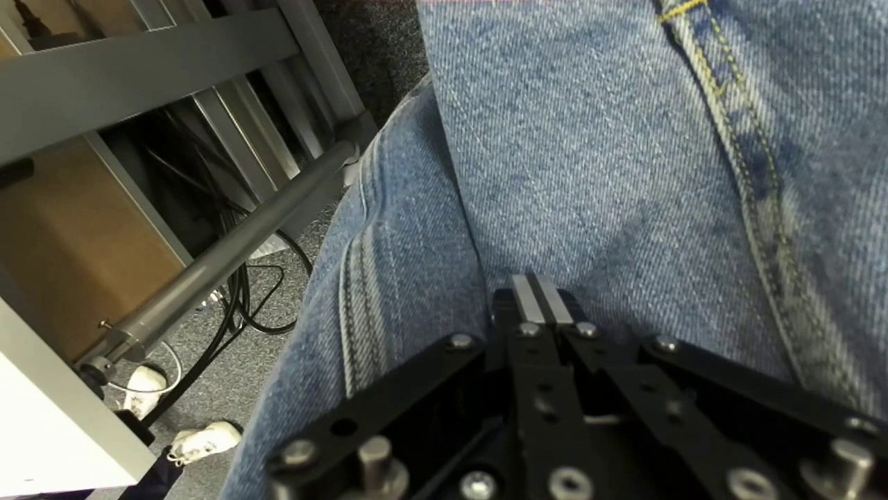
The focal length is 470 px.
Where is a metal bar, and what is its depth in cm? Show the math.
Location: (75, 87)
Endpoints: (123, 37), (149, 108)
Size in the image = sqrt((149 - 123)^2 + (108 - 37)^2) = 76 px
Actual size: about 8.3 cm
Depth = focal length * actual size / size in the image = 470 * 8.3 / 76 = 51.3 cm
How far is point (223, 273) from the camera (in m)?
0.52
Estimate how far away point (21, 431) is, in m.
0.37
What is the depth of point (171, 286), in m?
0.47
